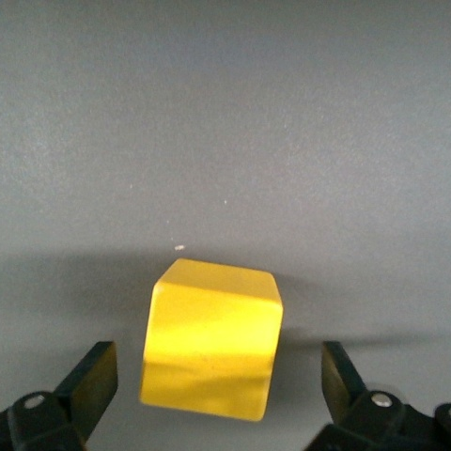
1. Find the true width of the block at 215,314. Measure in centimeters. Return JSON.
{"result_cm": 4.8}
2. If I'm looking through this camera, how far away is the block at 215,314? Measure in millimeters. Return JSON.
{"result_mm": 133}
